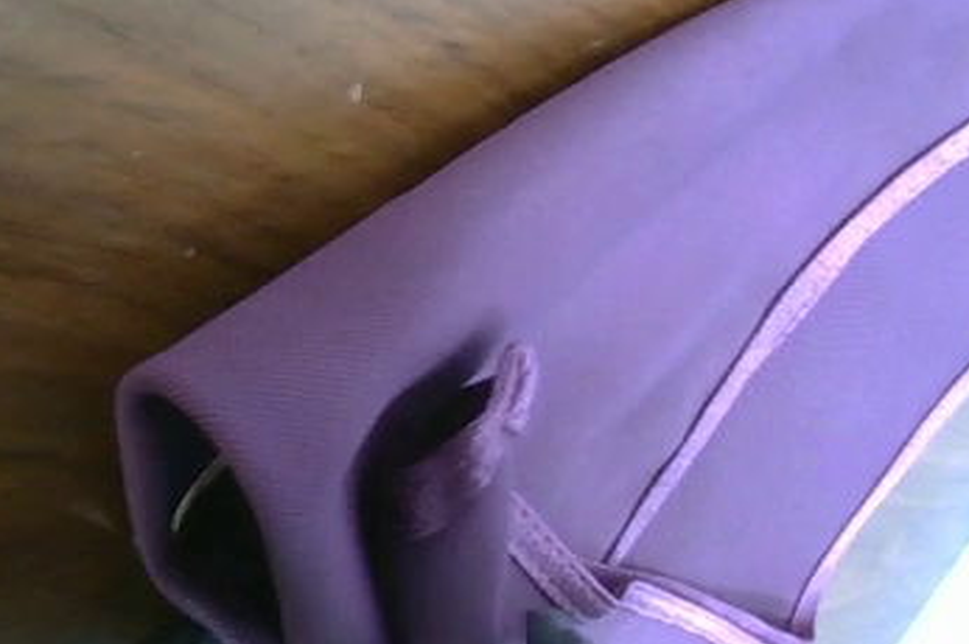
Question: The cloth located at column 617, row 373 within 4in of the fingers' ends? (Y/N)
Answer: Y.

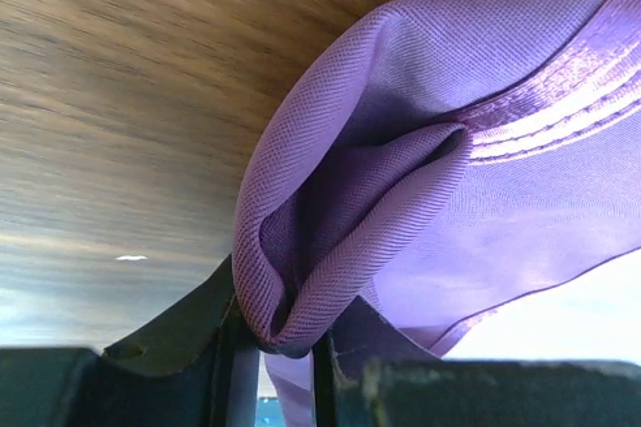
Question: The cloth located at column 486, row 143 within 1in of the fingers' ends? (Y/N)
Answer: N.

